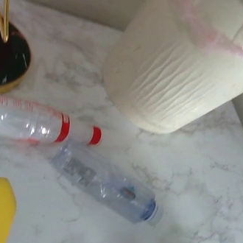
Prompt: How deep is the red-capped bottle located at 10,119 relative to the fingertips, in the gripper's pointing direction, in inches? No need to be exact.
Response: 9 inches.

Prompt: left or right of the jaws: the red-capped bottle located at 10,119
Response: Left.

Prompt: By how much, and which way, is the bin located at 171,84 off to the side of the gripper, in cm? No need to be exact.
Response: 2 centimetres to the right.

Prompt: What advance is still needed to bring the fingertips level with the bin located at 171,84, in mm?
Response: 352 millimetres.

